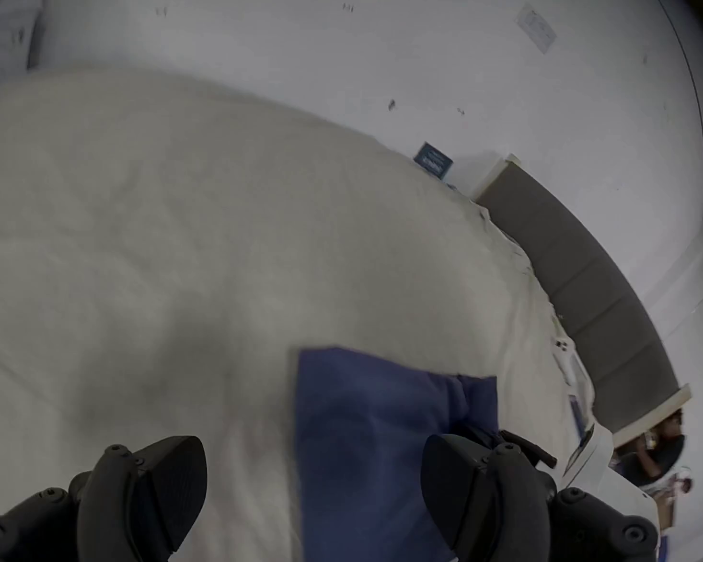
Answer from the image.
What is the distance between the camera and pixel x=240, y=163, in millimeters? That's 337 millimeters.
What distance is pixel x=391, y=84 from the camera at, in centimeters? Roughly 90.0 centimeters.
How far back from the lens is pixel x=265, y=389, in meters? 0.165 meters.
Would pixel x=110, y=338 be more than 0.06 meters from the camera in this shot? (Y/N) Y.
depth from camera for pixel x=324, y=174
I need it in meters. It's 0.454 meters away.
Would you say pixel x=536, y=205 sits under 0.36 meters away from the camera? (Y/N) N.
